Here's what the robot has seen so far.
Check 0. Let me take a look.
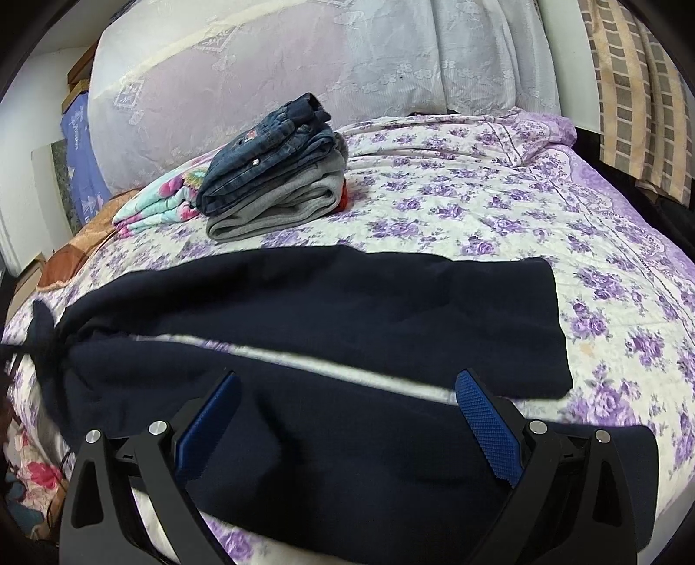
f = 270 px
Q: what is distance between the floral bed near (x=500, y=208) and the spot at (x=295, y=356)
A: roughly 14.4 in
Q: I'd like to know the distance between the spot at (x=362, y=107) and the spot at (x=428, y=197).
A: roughly 19.4 in
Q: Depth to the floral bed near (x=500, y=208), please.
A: roughly 13.8 in
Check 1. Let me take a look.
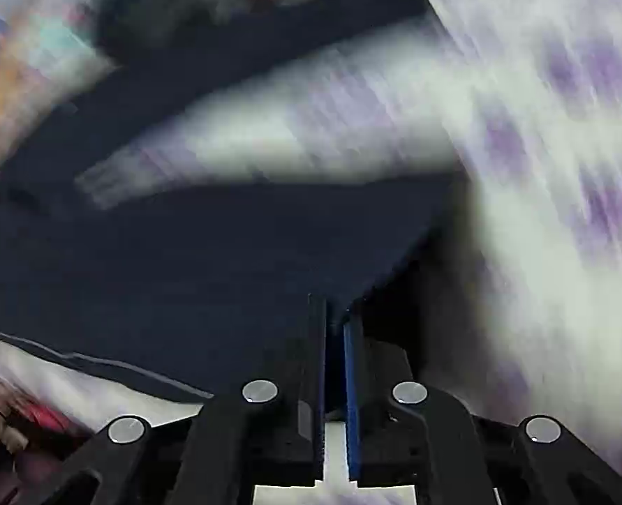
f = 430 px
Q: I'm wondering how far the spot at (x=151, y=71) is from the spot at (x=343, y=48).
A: roughly 9.8 in
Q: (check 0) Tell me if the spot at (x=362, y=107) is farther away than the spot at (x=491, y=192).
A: yes
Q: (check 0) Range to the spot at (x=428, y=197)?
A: roughly 15.8 in
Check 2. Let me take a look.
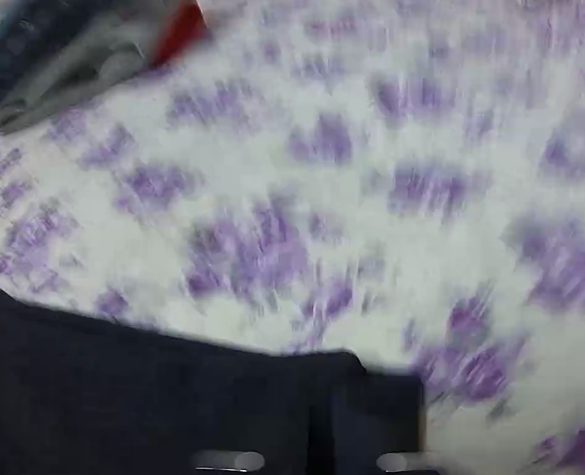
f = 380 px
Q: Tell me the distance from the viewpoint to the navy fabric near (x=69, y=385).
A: roughly 5.3 in
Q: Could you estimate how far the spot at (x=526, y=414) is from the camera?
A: roughly 4.1 in
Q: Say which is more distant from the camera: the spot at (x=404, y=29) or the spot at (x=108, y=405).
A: the spot at (x=404, y=29)
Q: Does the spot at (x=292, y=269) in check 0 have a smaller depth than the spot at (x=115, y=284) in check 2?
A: no
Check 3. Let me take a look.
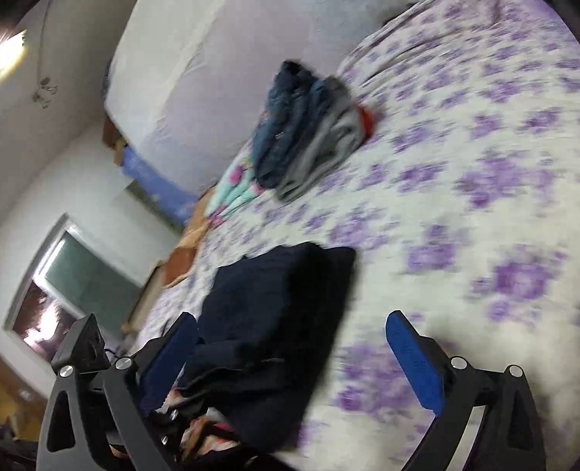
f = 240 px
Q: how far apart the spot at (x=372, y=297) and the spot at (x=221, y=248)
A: roughly 21.3 in
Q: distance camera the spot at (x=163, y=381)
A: roughly 2.7 in
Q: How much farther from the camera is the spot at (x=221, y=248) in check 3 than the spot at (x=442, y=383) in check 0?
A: 19.6 in
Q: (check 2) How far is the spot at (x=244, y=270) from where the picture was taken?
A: roughly 6.5 in
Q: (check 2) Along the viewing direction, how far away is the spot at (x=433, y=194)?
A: roughly 7.0 in
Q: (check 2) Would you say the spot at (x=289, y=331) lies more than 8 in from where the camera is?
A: no
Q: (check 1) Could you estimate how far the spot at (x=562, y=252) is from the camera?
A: roughly 5.9 in
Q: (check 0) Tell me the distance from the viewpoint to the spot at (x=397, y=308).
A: roughly 7.8 in
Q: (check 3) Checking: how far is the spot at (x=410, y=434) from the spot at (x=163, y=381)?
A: roughly 5.0 in
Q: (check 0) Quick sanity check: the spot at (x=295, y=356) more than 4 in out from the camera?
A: yes
